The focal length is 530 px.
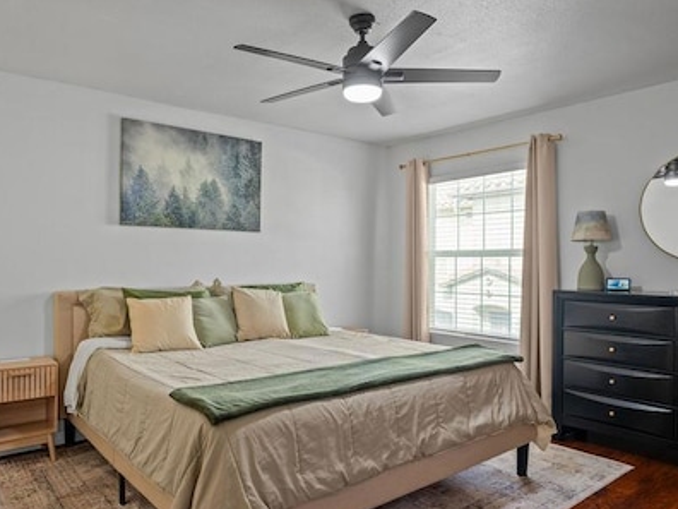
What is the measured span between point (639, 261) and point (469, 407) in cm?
200

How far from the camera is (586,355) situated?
12.0 feet

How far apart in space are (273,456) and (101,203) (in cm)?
272

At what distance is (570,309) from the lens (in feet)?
12.3

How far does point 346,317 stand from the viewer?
5.51m

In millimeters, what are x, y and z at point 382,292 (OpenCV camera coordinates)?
(477, 416, 5739)

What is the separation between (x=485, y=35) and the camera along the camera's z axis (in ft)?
9.64

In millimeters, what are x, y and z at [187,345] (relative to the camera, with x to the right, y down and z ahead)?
(-1030, 619, 3551)

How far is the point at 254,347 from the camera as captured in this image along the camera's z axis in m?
3.71

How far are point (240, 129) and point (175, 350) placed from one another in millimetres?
2113

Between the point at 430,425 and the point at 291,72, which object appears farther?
the point at 291,72

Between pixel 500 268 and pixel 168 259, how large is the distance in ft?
9.49

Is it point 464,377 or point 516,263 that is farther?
point 516,263

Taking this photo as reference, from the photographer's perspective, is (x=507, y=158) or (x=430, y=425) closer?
(x=430, y=425)

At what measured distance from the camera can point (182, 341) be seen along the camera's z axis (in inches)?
139

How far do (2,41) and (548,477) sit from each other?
13.4 ft

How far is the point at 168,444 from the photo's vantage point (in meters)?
2.20

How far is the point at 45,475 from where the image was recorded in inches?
123

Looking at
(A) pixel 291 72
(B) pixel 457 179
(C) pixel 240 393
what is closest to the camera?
(C) pixel 240 393

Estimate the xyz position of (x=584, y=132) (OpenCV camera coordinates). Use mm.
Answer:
(1932, -952, 4166)

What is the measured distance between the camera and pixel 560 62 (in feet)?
11.0

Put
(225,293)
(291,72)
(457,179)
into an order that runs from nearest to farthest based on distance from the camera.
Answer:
(291,72)
(225,293)
(457,179)

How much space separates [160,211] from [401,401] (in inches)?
103
